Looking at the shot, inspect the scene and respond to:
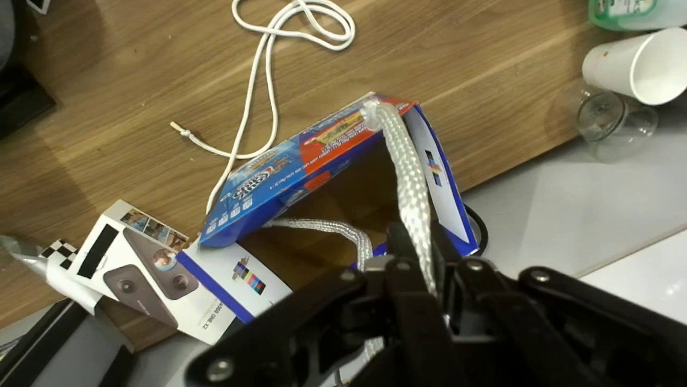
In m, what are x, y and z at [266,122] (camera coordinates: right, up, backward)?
(-0.110, 0.103, -0.553)

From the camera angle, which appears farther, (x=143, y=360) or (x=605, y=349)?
(x=143, y=360)

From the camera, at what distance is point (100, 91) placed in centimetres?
51.5

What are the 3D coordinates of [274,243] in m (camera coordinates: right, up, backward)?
(-0.109, -0.074, -0.610)

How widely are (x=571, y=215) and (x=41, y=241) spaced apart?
73.7 centimetres

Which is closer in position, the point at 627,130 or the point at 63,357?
the point at 63,357

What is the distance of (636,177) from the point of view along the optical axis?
1.710 ft

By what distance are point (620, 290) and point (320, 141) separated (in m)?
0.334

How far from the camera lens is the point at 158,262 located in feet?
1.795

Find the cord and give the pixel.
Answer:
[270, 30]

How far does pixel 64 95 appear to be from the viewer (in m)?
0.512

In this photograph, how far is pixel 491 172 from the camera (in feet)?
2.024

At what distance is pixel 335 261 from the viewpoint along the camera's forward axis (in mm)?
626

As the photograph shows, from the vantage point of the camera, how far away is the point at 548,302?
4.47 inches

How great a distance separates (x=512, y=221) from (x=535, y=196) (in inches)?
2.36

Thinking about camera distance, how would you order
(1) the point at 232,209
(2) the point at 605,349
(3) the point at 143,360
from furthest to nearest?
1. (3) the point at 143,360
2. (1) the point at 232,209
3. (2) the point at 605,349

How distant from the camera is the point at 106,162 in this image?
0.546 meters

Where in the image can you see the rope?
(411, 183)
